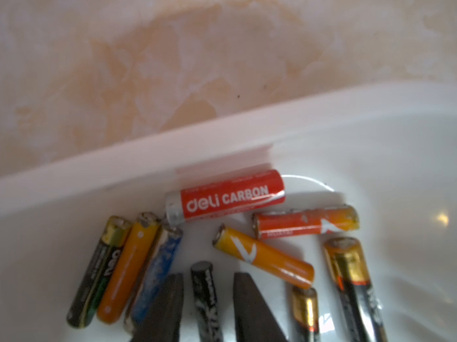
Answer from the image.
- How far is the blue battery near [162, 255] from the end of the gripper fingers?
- About 0.024m straight-line.
